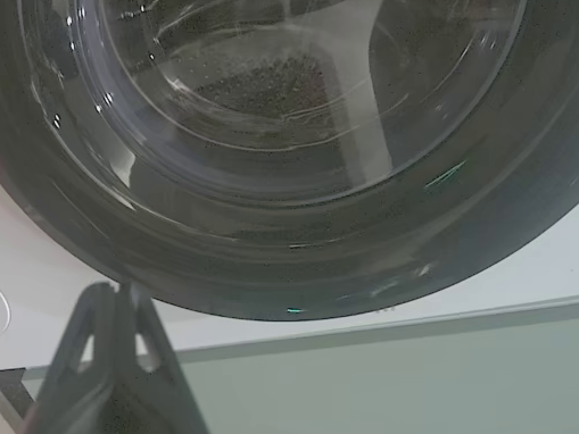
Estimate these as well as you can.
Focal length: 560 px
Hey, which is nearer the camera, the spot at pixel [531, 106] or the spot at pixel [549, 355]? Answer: The spot at pixel [531, 106].
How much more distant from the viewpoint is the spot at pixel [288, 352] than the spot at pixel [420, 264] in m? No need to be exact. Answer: 0.12 meters.
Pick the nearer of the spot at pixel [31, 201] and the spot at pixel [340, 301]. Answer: The spot at pixel [31, 201].
